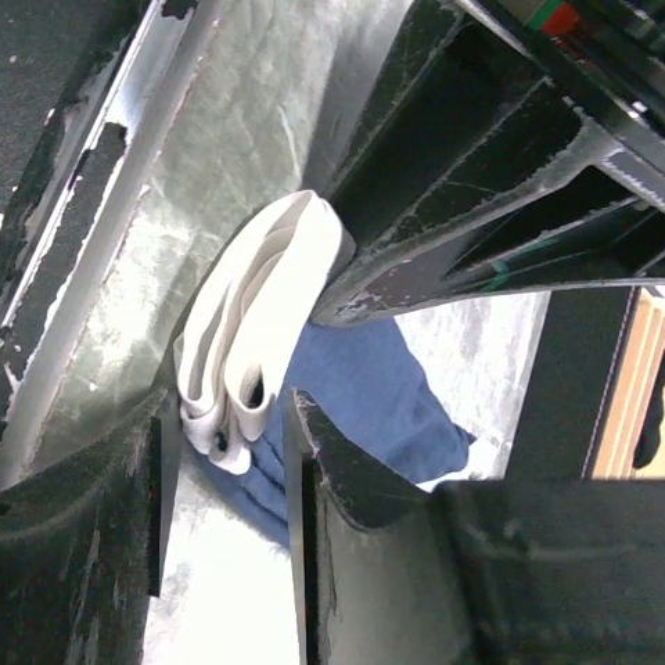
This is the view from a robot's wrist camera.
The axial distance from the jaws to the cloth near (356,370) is 3.8 cm.
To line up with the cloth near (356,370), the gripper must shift right.
